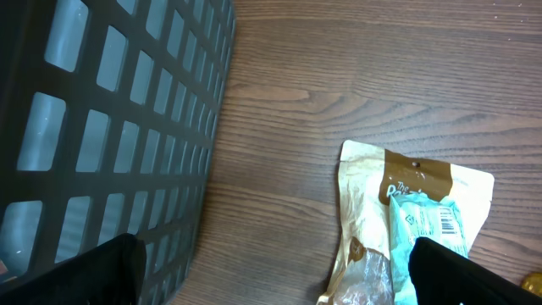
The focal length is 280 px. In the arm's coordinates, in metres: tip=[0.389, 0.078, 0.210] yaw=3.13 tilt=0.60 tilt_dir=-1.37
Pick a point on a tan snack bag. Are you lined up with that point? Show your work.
Tan snack bag: pixel (381, 174)
Where the gripper would land, going straight down: (297, 207)
Gap right in the image ≈ 0.084 m
Gap up in the image ≈ 0.036 m
Image right, in the arm's axes = (cos(yaw), sin(yaw)) = (cos(3.13), sin(3.13)) = (-1.000, 0.012)
Image up, in the arm's axes = (-sin(yaw), cos(yaw)) = (-0.012, -1.000)
Move = gap right · image right + gap up · image up = 0.084 · (-1.000, 0.012) + 0.036 · (-0.012, -1.000) = (-0.084, -0.035) m
Target = tip + move = (0.389, 0.078) + (-0.084, -0.035) = (0.305, 0.043) m
Distance to move = √((-0.084)² + (-0.035)²) = 0.091 m
Lined up (within 0.02 m)? 0.091 ≥ 0.02, so no
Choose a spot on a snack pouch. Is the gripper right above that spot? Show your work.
Snack pouch: pixel (424, 217)
Where the gripper would land, going straight down: (297, 207)
Gap right in the image ≈ 0.116 m
Gap up in the image ≈ -0.004 m
Image right, in the arm's axes = (cos(yaw), sin(yaw)) = (cos(3.13), sin(3.13)) = (-1.000, 0.012)
Image up, in the arm's axes = (-sin(yaw), cos(yaw)) = (-0.012, -1.000)
Move = gap right · image right + gap up · image up = 0.116 · (-1.000, 0.012) + (-0.004) · (-0.012, -1.000) = (-0.116, 0.005) m
Target = tip + move = (0.389, 0.078) + (-0.116, 0.005) = (0.273, 0.083) m
Distance to move = √((-0.116)² + 0.005²) = 0.116 m
Lined up (within 0.02 m)? 0.116 ≥ 0.02, so no
